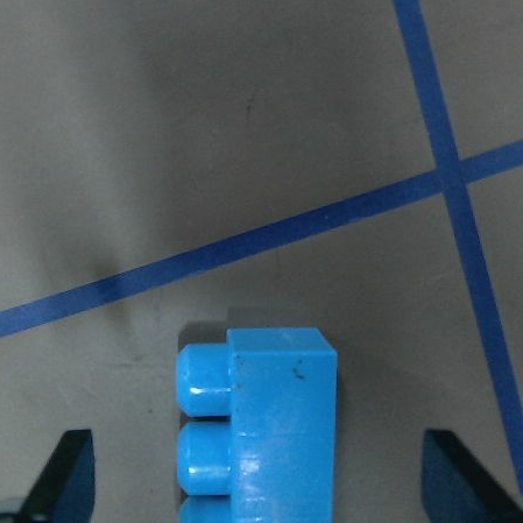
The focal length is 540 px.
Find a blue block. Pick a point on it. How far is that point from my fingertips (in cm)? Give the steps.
Where the fingertips would meet: pixel (261, 439), depth ≈ 16.0 cm
Blue block: pixel (259, 464), depth ≈ 19.5 cm
Ahead = object depth − fingertip depth = 19.5 − 16.0 = 3.5 cm
Right of the fingertips ≈ 0.2 cm
Down from the fingertips ≈ 2.2 cm
Distance = √(ahead² + right² + down²) = √(3.5² + 0.2² + 2.2²) = 4.1 cm
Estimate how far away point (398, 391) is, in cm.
22.5
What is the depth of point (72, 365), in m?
0.216
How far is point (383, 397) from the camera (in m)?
0.225
